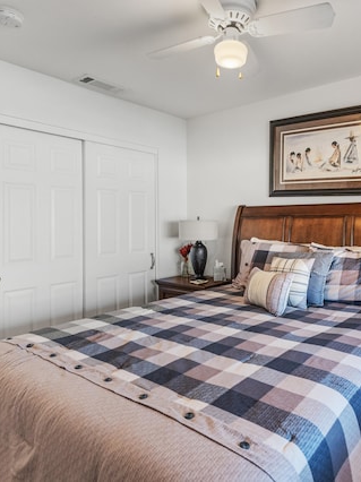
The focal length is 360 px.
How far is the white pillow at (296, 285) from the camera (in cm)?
236.9
